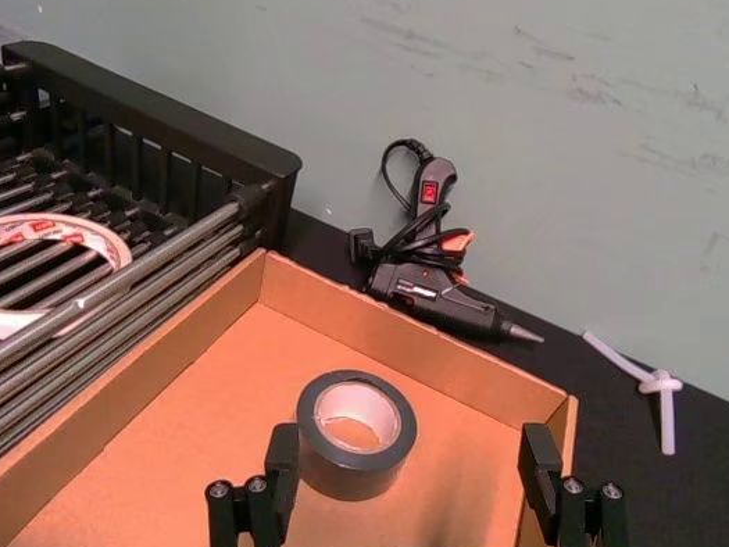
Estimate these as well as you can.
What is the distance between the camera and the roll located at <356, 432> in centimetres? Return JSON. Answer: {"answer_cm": 28.8}
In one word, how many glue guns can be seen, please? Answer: One
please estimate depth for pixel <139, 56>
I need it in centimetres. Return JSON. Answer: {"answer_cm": 44.9}
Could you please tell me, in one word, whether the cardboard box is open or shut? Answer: Open
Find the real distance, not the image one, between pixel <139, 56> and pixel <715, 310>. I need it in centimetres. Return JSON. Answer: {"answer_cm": 47.1}
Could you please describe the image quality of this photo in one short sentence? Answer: The photo is evenly lit but slightly soft and grainy.
